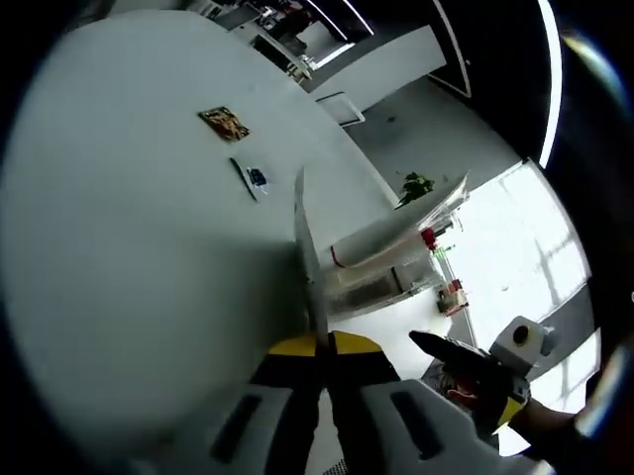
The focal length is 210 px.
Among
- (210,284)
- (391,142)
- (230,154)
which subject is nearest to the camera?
(210,284)

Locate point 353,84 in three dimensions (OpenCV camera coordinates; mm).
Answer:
(429, -2018, 2205)

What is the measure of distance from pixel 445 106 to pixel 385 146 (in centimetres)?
130.0

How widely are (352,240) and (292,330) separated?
0.335 ft

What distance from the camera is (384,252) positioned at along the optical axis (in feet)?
0.731

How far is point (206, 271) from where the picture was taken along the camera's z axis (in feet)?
0.424

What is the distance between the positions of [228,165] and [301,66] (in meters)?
2.618

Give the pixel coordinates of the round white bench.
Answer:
(129, 228)

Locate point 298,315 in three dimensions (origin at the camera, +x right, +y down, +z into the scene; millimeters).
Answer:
(-20, 71, 181)

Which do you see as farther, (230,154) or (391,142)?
(391,142)

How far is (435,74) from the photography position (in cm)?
244.9

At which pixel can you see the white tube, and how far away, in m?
[381, 242], 0.192 m

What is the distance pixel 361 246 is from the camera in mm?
201

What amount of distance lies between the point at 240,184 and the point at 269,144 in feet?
0.414

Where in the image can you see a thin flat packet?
(305, 259)

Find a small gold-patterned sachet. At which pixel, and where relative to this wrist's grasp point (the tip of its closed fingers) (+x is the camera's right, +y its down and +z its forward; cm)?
(224,123), offset (-12.1, -19.6, 9.4)

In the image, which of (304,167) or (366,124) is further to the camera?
(366,124)

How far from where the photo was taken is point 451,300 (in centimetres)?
92.3

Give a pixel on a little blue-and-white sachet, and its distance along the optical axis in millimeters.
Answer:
[253, 179], 218 millimeters

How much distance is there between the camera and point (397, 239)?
0.188m

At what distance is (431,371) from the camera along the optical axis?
1.559 metres

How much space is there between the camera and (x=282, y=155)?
1.010 feet
